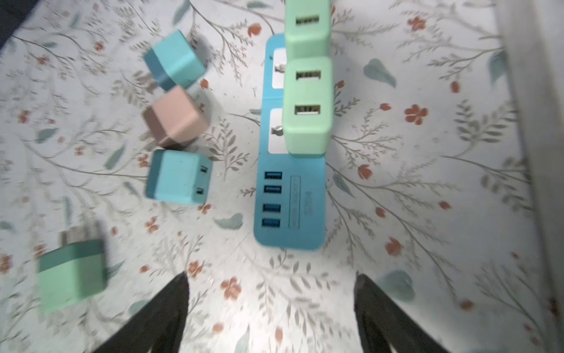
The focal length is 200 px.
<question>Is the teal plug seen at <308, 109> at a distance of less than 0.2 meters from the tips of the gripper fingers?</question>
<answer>Yes.</answer>
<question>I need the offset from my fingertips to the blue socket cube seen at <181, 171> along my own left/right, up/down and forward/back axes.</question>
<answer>0.072 meters left, 0.015 meters up, 0.084 meters forward.</answer>
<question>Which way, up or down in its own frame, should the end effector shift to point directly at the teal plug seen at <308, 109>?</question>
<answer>Up.</answer>
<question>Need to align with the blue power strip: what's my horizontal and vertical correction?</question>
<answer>0.015 meters right, 0.021 meters up.</answer>
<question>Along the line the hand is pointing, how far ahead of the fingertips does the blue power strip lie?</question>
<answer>0.061 meters.</answer>
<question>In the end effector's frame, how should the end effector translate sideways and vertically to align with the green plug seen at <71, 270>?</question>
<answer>0.165 meters left, 0.055 meters down.</answer>
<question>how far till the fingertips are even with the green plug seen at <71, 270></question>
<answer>0.053 meters.</answer>
